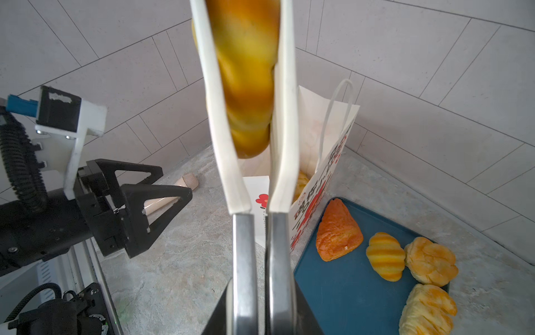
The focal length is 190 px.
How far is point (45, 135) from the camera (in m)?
0.166
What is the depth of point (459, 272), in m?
0.397
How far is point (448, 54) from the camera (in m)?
0.329
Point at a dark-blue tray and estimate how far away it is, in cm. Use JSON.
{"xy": [355, 303], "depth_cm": 38.1}
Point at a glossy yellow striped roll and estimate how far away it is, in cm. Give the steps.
Location: (385, 253)
Opposite edges: (372, 266), (401, 247)
Size in the image = √((401 - 372)² + (266 - 247)²) = 35 px
Actual size ≈ 6.7 cm
Depth = focal length · actual size / size in the image = 190 · 6.7 / 35 = 36.4 cm
